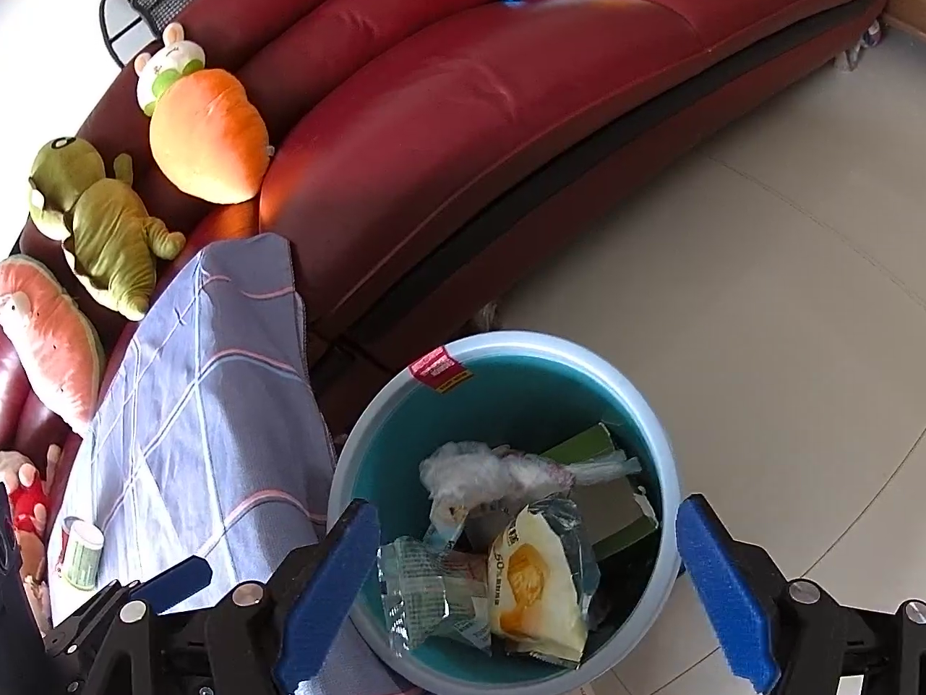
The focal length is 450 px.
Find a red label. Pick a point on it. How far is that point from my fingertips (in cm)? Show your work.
Where the fingertips would meet: pixel (530, 510), depth ≈ 12.9 cm
Red label: pixel (439, 368), depth ≈ 30.3 cm
Ahead = object depth − fingertip depth = 30.3 − 12.9 = 17.4 cm
Right of the fingertips ≈ -6.2 cm
Down from the fingertips ≈ -5.0 cm
Distance = √(ahead² + right² + down²) = √(17.4² + (-6.2)² + (-5.0)²) = 19.1 cm
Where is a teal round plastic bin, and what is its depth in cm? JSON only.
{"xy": [389, 442], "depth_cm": 31.6}
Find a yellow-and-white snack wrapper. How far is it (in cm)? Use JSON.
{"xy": [535, 589], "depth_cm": 24.5}
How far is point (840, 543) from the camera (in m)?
0.492
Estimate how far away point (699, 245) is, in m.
0.748
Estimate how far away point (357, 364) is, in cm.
66.3
